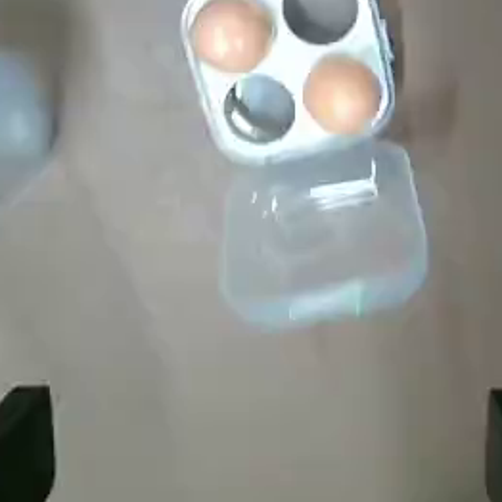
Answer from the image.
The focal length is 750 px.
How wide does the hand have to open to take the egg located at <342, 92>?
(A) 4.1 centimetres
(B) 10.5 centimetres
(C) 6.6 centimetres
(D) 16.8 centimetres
A
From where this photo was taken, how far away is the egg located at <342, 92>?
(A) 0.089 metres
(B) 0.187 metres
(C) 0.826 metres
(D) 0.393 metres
D
